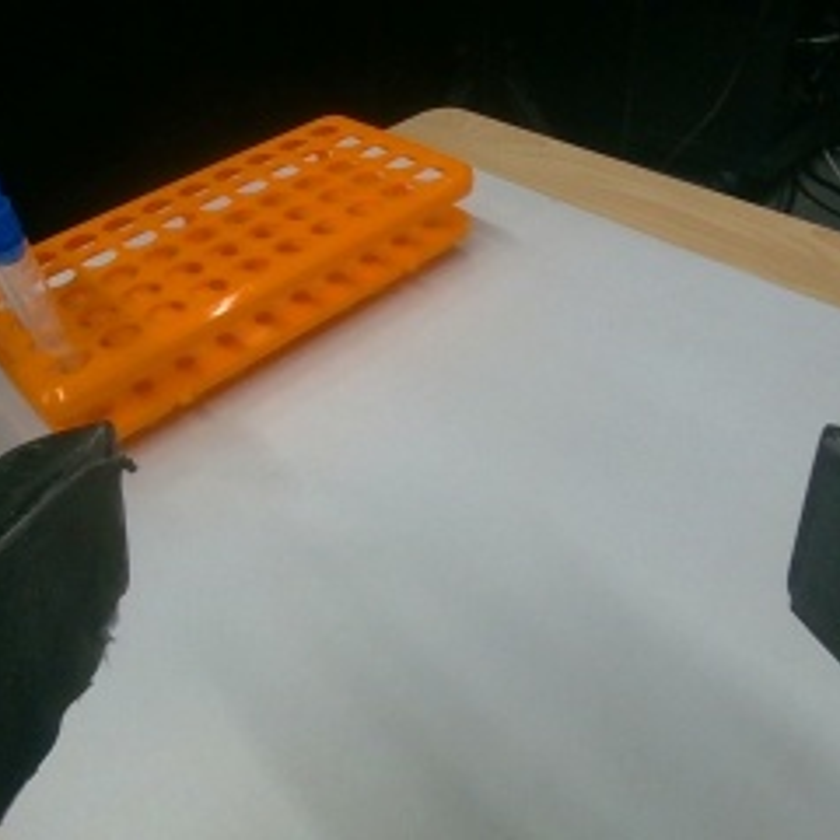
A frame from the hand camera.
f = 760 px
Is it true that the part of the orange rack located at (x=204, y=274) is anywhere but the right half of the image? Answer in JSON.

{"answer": "yes"}

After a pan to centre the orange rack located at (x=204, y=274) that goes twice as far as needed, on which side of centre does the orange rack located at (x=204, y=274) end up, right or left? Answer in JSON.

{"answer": "right"}

